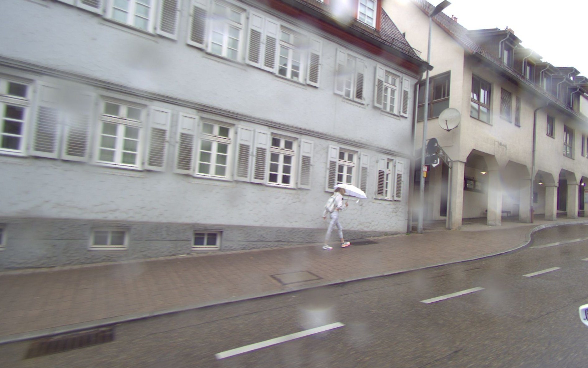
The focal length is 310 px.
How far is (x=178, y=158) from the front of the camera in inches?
282

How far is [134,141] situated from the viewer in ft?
23.0

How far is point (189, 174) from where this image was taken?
730 cm

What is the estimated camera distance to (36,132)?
19.1ft

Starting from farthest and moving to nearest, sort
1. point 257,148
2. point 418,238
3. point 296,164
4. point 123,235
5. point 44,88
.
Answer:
1. point 418,238
2. point 296,164
3. point 257,148
4. point 123,235
5. point 44,88

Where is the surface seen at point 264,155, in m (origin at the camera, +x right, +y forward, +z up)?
(-0.78, 8.28, 0.73)

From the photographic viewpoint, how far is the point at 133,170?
6.70m

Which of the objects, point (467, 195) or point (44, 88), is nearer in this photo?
point (44, 88)

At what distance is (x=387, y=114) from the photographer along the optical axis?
35.2 feet

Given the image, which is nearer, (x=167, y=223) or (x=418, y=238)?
(x=167, y=223)

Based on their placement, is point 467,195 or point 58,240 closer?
point 58,240

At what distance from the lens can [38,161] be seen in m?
5.89

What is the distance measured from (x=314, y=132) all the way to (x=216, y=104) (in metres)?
2.95

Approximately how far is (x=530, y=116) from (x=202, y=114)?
18.1 m

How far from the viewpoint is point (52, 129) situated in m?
5.95

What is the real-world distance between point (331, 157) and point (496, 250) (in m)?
5.14

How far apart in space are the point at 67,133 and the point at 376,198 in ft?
28.4

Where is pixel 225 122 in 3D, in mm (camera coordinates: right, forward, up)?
(-1761, 7882, 1506)

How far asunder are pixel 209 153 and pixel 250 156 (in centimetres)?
104

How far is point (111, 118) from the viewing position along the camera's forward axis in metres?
6.59

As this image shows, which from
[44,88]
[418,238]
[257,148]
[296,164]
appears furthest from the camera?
[418,238]

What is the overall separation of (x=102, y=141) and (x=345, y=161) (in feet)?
21.8

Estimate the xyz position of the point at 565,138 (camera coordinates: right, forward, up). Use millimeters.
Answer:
(18420, 20702, 2974)
